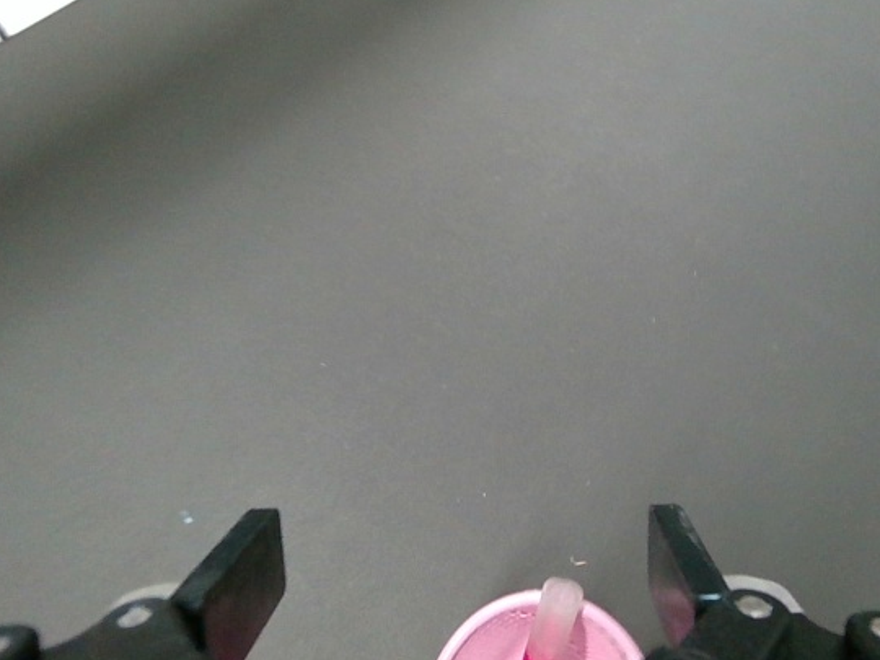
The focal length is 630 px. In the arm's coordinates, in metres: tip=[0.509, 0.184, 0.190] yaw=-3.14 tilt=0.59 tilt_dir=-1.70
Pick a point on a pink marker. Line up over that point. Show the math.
Pink marker: pixel (556, 628)
Where the gripper would land: (460, 597)
Gap right in the picture: about 0.041 m
Gap up in the picture: about -0.017 m
Picture right, in the arm's axes = (cos(yaw), sin(yaw)) = (cos(-3.14), sin(-3.14)) = (-1.000, -0.002)
Picture up, in the arm's axes = (-sin(yaw), cos(yaw)) = (0.002, -1.000)
Move = gap right * picture right + gap up * picture up = 0.041 * (-1.000, -0.002) + (-0.017) * (0.002, -1.000) = (-0.041, 0.017) m
New position = tip + move = (0.509, 0.184) + (-0.041, 0.017) = (0.468, 0.201) m
Distance to move = sqrt((-0.041)^2 + 0.017^2) = 0.044 m
Lined up before moving (within 0.02 m)? 0.044 >= 0.02, so no
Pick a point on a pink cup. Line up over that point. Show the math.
Pink cup: pixel (489, 655)
Where the gripper would land: (460, 597)
Gap right in the picture: about 0.015 m
Gap up in the picture: about -0.028 m
Picture right, in the arm's axes = (cos(yaw), sin(yaw)) = (cos(-3.14), sin(-3.14)) = (-1.000, -0.002)
Picture up, in the arm's axes = (-sin(yaw), cos(yaw)) = (0.002, -1.000)
Move = gap right * picture right + gap up * picture up = 0.015 * (-1.000, -0.002) + (-0.028) * (0.002, -1.000) = (-0.015, 0.028) m
New position = tip + move = (0.509, 0.184) + (-0.015, 0.028) = (0.494, 0.212) m
Distance to move = sqrt((-0.015)^2 + 0.028^2) = 0.032 m
Lined up before moving (within 0.02 m)? 0.032 >= 0.02, so no
